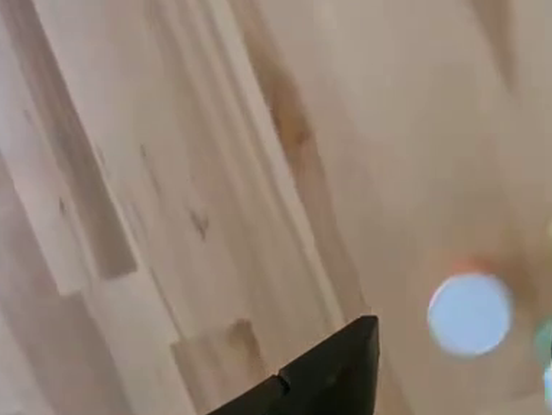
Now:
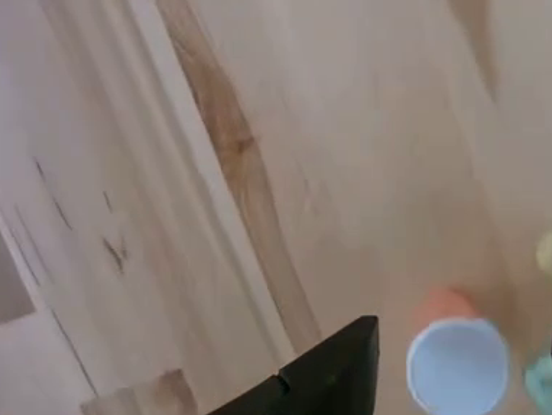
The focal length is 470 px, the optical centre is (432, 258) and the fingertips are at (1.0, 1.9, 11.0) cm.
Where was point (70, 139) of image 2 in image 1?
[166, 128]
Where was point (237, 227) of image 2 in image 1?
[297, 206]
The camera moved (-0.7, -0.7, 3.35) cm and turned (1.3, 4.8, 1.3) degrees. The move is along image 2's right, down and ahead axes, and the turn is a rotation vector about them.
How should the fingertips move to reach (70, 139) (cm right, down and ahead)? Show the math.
In image 1: (166, 128)
Lens distortion: small
Without the rotation = (166, 128) rotated by (-1.3, -4.8, -1.3) degrees = (110, 140)
Parallax in x = 110 - 70 = 40 px
Pixels from centre = 110 - 432 = -322 px
Depth = (focal length * move right - pixels from centre * move ahead) / parallax = (470 * (-0.7) - (-322) * 3.35) / 40 = (-329 - (-1078.7)) / 40 = 749.7 / 40 = 18.7 cm
Right of the camera ~ -14.6 cm
Down from the camera ~ -4.8 cm
Offset = (right, down, depth) - fingertips = (-14.6, -4.8, 18.7) - (1.0, 1.9, 11.0) = (-15.6, -6.7, 7.7) cm
Between the fingers? no
